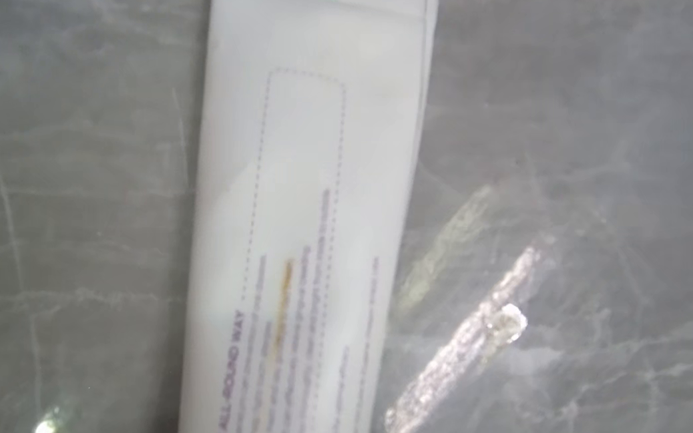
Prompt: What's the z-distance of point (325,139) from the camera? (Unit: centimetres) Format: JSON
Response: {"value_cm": 9.6}

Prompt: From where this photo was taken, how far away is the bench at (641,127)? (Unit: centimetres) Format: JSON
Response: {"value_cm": 12.3}

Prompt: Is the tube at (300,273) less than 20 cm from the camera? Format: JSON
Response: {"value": true}

